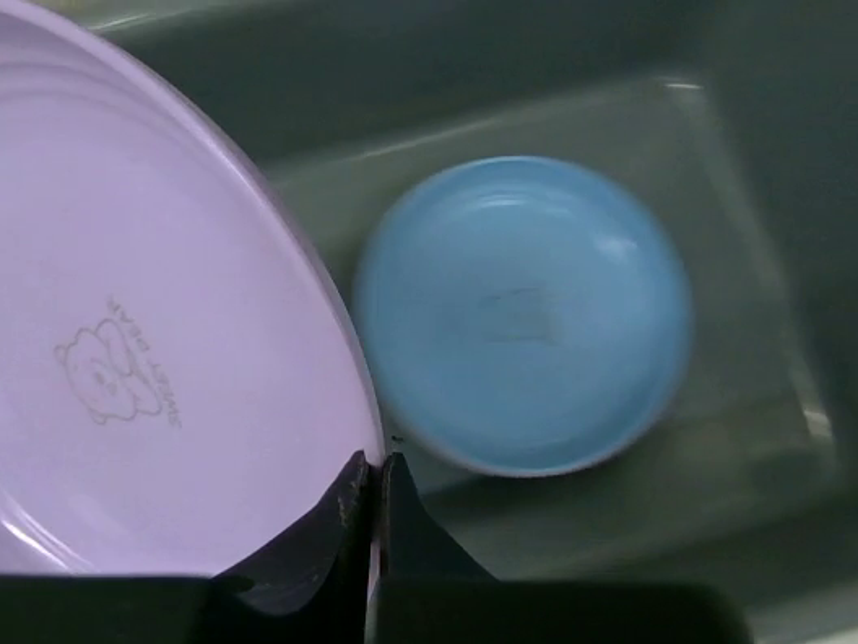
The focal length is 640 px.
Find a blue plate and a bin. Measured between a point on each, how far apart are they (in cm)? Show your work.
Blue plate: at (520, 314), depth ≈ 41.8 cm
Bin: at (780, 539), depth ≈ 37.0 cm
Gap across the image ≈ 19.8 cm
Depth gap = 41.8 - 37.0 = 4.8 cm
Distance = √(gap across the image² + depth gap²) = √(19.8² + 4.8²) = 20.4 cm
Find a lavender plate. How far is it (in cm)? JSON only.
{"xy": [99, 311], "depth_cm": 17.0}
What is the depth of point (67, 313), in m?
0.174
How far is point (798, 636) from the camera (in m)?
0.265
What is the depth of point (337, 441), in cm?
15.1
